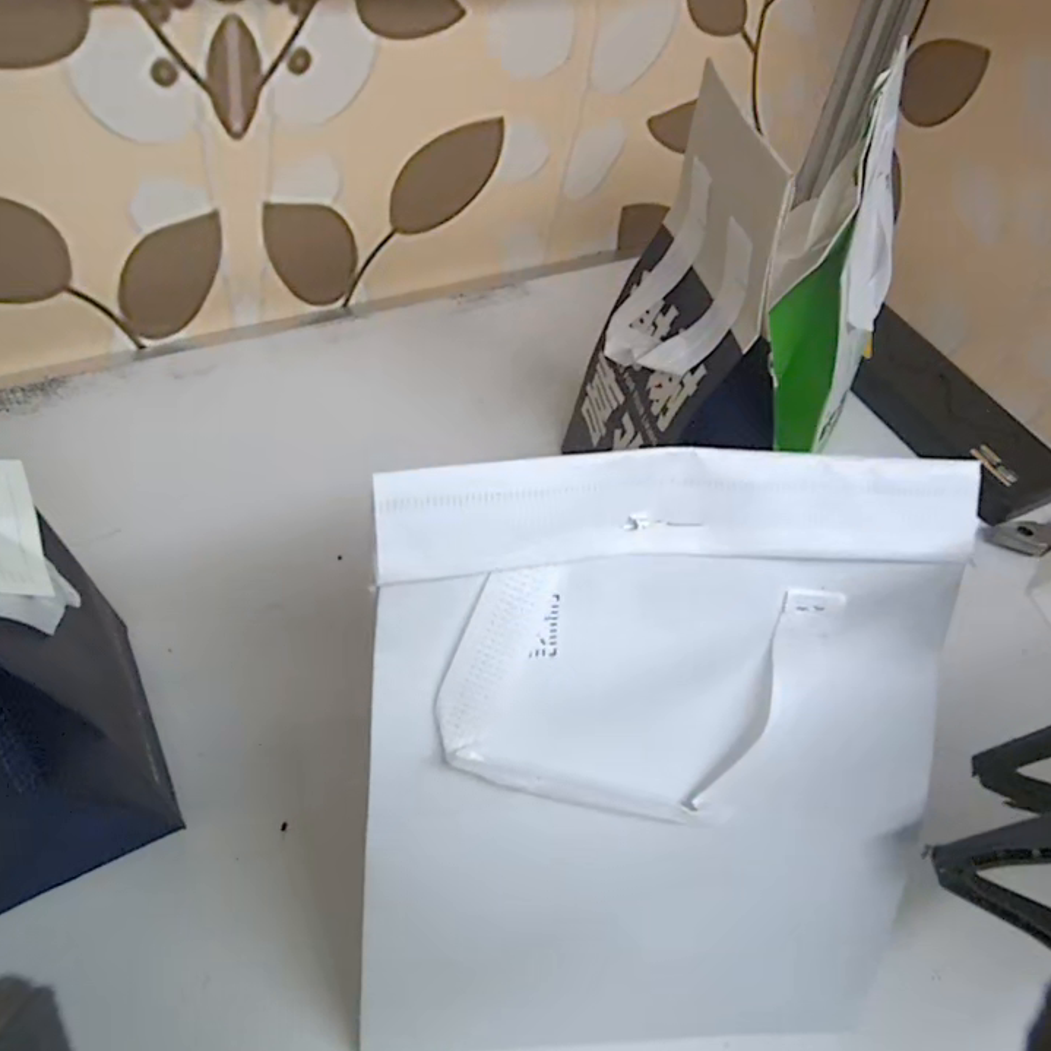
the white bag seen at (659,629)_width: 223 millimetres
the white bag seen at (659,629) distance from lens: 368 millimetres
